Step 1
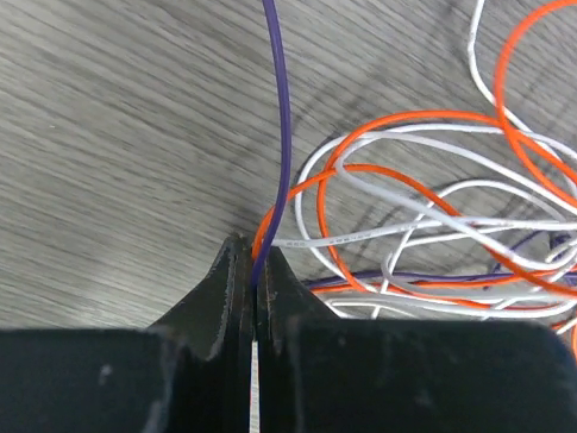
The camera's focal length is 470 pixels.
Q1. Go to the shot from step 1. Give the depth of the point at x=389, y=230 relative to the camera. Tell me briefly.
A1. 15.7 cm or so.

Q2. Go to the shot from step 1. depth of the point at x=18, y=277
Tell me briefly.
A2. Close to 14.7 cm.

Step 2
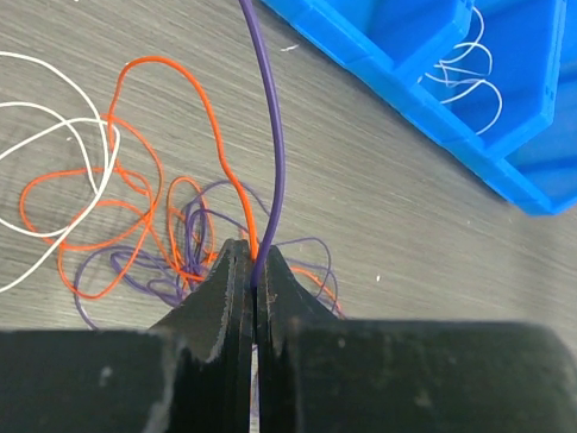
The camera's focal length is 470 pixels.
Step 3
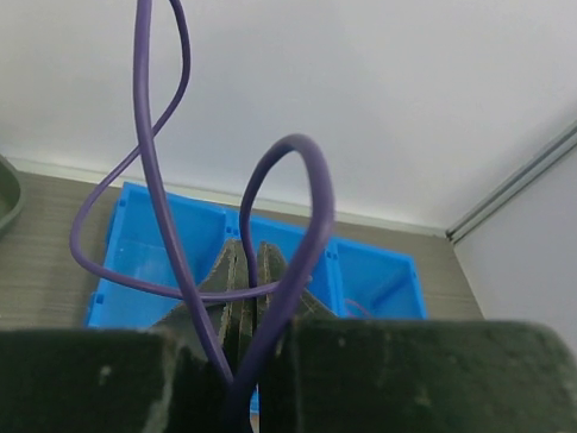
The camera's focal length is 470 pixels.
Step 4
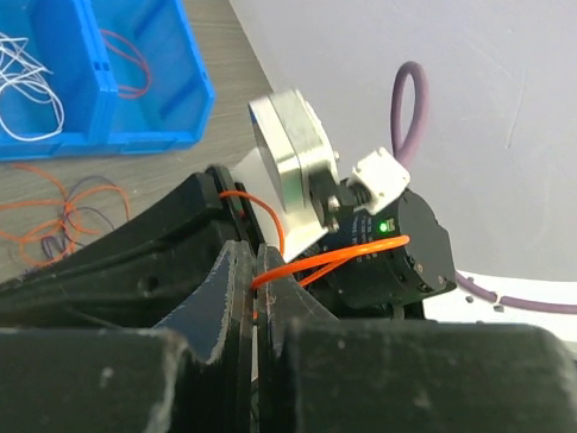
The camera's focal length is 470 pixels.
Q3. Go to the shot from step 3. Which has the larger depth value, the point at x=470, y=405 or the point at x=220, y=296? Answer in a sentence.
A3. The point at x=220, y=296 is further away.

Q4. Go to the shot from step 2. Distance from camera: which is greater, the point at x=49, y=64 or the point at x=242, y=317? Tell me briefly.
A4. the point at x=49, y=64

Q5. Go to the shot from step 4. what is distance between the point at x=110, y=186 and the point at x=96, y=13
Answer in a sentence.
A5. The distance is about 25.5 cm.

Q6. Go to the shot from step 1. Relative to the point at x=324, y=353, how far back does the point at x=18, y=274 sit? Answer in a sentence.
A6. The point at x=18, y=274 is 11.2 cm farther back.

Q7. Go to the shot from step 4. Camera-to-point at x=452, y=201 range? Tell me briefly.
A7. Close to 77.5 cm.

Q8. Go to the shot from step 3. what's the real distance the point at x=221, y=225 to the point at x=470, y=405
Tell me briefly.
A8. Roughly 61.1 cm.

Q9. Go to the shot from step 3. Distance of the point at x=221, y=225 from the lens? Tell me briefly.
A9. Approximately 63.5 cm.

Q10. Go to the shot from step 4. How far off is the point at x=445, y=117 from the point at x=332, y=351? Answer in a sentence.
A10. That's roughly 77.4 cm.

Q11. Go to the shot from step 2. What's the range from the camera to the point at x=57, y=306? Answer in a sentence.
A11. It's about 29.7 cm away.

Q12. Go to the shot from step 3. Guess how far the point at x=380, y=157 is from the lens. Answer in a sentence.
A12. Its depth is about 83.3 cm.

